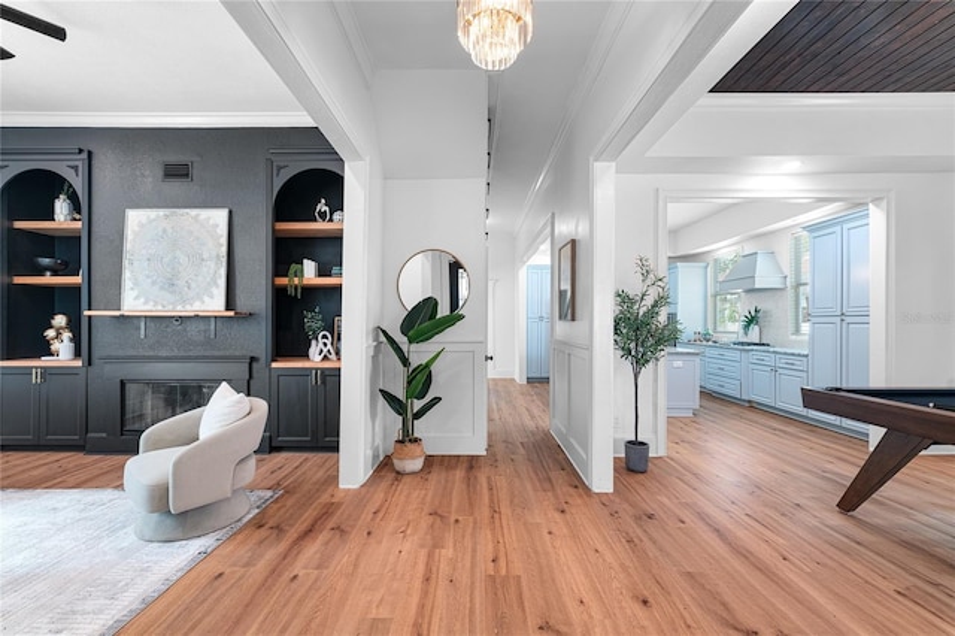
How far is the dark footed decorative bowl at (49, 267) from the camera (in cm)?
395.9
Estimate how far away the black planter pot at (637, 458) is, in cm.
341.4
